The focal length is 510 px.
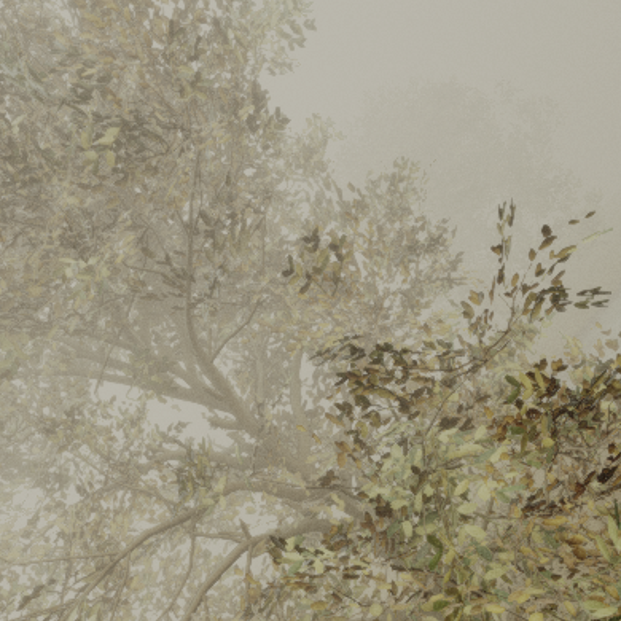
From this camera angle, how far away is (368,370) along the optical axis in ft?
13.1

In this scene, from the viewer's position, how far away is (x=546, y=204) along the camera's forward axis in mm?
27452

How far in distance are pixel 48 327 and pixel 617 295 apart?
26.5 metres

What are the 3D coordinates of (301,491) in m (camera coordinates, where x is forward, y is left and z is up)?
(7.14, 0.14, -2.61)

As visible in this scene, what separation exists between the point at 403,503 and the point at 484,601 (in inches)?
68.6

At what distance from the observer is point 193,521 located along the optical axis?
601 cm

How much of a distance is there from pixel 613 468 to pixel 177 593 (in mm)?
5007

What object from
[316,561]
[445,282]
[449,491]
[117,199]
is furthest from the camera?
[445,282]

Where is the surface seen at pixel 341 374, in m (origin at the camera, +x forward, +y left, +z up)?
(3.94, -0.23, -0.51)

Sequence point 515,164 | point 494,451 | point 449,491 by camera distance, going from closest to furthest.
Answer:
point 494,451, point 449,491, point 515,164

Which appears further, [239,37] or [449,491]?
[239,37]

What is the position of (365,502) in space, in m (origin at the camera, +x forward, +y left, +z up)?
(5.36, -0.57, -2.07)

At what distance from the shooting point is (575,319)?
27.0 metres

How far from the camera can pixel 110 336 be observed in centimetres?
716

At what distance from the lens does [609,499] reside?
11.7m

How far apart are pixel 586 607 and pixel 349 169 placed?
34.3m

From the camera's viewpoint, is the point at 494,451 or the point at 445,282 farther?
the point at 445,282

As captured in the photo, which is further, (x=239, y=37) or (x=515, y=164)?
(x=515, y=164)

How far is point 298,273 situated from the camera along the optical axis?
4824 mm

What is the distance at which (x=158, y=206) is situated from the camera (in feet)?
26.5

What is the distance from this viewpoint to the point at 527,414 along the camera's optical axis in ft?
12.8

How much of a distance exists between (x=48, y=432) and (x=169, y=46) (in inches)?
175
